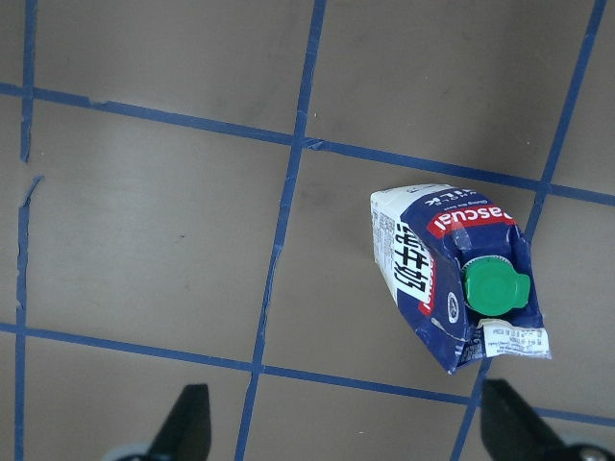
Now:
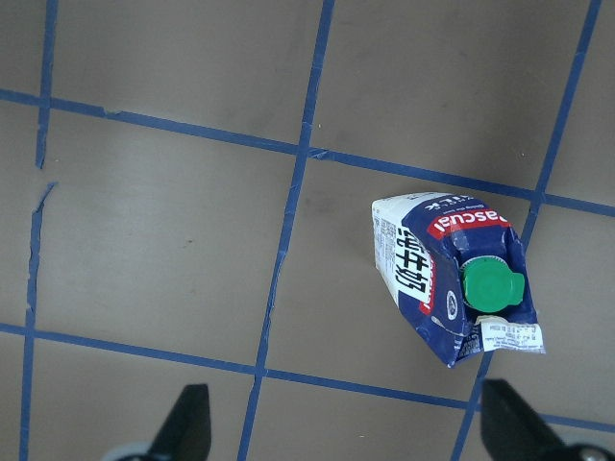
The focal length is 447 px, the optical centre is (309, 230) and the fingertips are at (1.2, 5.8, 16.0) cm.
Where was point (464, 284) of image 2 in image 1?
[466, 286]
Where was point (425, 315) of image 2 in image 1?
[425, 316]
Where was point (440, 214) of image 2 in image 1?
[441, 211]
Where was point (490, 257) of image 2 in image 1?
[494, 257]
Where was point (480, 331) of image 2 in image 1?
[483, 335]
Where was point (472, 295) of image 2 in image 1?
[474, 297]
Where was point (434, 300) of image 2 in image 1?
[435, 300]
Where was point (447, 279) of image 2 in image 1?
[448, 279]
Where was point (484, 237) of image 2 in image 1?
[488, 236]
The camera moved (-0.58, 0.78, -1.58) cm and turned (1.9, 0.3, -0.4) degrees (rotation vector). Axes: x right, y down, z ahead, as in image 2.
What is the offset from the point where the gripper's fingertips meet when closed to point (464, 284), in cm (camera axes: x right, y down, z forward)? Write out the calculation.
Match in image 1: (466, 286)
Lens distortion: small
Without the rotation = (466, 286) rotated by (-1.9, -0.3, 0.4) degrees = (464, 302)
Shift in y = 302 − 284 = 18 px
Pixels from centre = 302 − 230 = 72 px
Depth = (focal length × move down − pixels from centre × move ahead) ÷ shift = (447 × 0.78 − 72 × (-1.58)) ÷ 18 = (348.66 − (-113.76)) ÷ 18 = 462.42 ÷ 18 = 25.7 cm
Right of the camera = (x − centre x) × depth ÷ focal length = (464 − 309) × 25.7 ÷ 447 = 8.9 cm
Down from the camera = (y − centre y) × depth ÷ focal length = (284 − 230) × 25.7 ÷ 447 = 3.1 cm
Offset = (right, down, depth) − fingertips = (8.9, 3.1, 25.7) − (1.2, 5.8, 16.0) = (7.7, -2.7, 9.7) cm
Between the fingers? no
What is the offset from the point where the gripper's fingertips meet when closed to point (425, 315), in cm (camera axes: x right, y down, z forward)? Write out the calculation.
Match in image 1: (425, 316)
Lens distortion: small
Without the rotation = (425, 316) rotated by (-1.9, -0.3, 0.4) degrees = (423, 332)
Shift in y = 332 − 315 = 17 px
Pixels from centre = 332 − 230 = 102 px
Depth = (focal length × move down − pixels from centre × move ahead) ÷ shift = (447 × 0.78 − 102 × (-1.58)) ÷ 17 = (348.66 − (-161.16)) ÷ 17 = 509.82 ÷ 17 = 30.0 cm
Right of the camera = (x − centre x) × depth ÷ focal length = (425 − 309) × 30.0 ÷ 447 = 7.8 cm
Down from the camera = (y − centre y) × depth ÷ focal length = (315 − 230) × 30.0 ÷ 447 = 5.7 cm
Offset = (right, down, depth) − fingertips = (7.8, 5.7, 30.0) − (1.2, 5.8, 16.0) = (6.6, -0.1, 14.0) cm
Between the fingers? no
